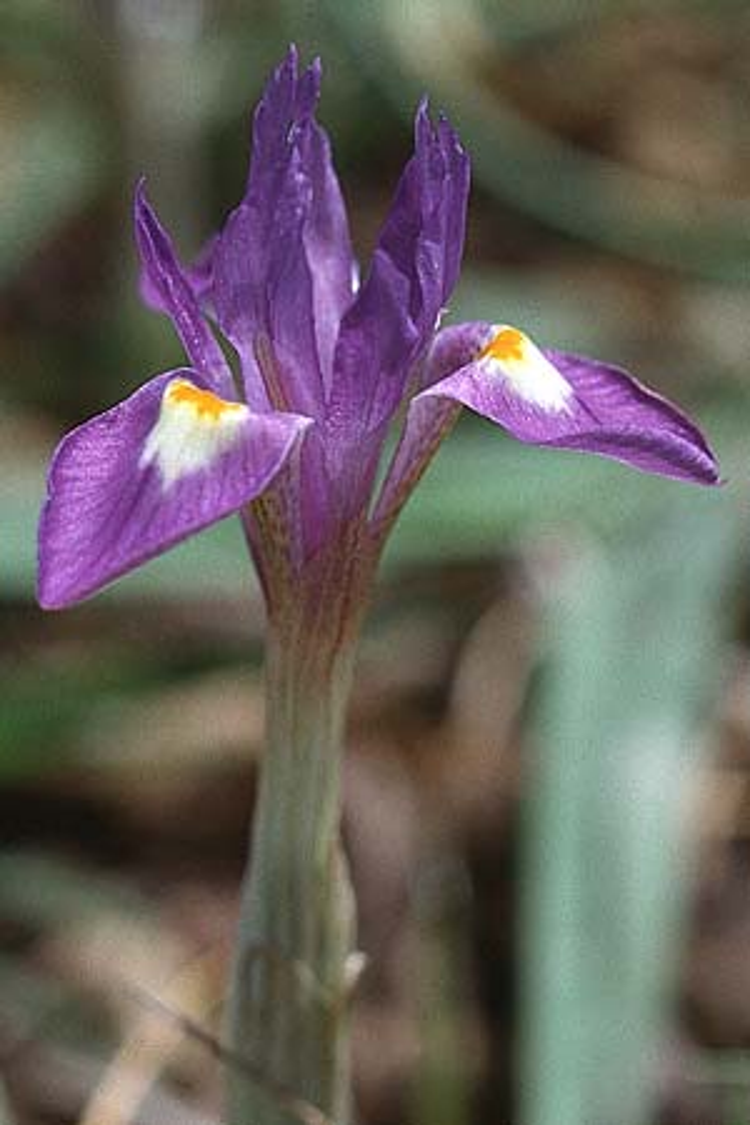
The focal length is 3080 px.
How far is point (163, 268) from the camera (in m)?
0.180
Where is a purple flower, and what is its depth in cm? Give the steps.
Location: (321, 376)
Opposite edges: (51, 471), (621, 371)
Span in the image = sqrt((621 - 51)**2 + (471 - 371)**2) = 579 px
Physical span ~ 3.4 cm
Depth = focal length * physical span / span in the image = 3080 * 3.4 / 579 = 18.1 cm
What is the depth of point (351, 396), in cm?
18.0
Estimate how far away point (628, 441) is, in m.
0.176
